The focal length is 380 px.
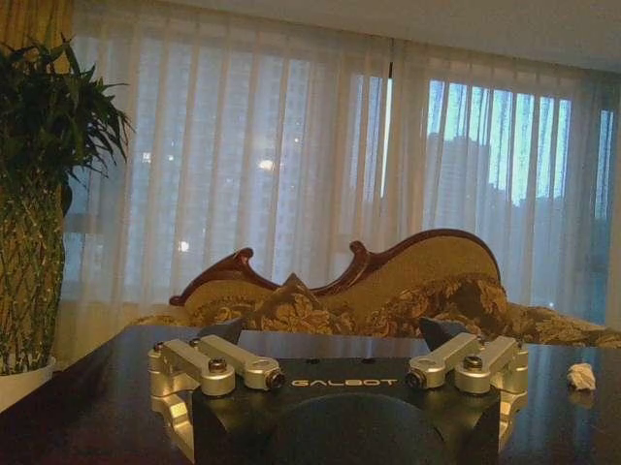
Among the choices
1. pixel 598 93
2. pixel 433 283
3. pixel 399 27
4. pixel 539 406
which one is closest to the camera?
pixel 539 406

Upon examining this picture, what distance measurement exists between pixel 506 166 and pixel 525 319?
142.3 centimetres

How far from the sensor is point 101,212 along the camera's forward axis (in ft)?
7.567

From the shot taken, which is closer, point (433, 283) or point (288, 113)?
point (433, 283)

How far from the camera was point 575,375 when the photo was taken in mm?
506

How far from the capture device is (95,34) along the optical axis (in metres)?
2.290

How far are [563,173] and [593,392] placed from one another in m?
2.765

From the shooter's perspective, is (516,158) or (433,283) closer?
(433,283)

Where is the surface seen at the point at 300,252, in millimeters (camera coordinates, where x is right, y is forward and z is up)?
(-87, 2498, -99)

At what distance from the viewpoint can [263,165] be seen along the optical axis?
2443mm

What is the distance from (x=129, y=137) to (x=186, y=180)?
1.404 feet

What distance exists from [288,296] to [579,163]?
2495 mm

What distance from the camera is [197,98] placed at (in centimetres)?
237.7

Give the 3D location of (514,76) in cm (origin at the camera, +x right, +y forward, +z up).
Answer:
(143.2, 270.4, 115.2)

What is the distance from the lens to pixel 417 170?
262.7 cm

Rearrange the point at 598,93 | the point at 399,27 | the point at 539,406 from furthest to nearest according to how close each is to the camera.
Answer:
the point at 598,93 → the point at 399,27 → the point at 539,406

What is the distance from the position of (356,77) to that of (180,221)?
1.475 metres

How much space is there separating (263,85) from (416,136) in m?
1.081

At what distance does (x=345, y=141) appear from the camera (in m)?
2.523

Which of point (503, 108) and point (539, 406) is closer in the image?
point (539, 406)

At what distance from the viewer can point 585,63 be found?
2.463 metres

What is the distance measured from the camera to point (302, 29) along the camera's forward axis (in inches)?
97.03

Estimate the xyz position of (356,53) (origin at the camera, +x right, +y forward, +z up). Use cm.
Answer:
(28.4, 252.2, 121.9)
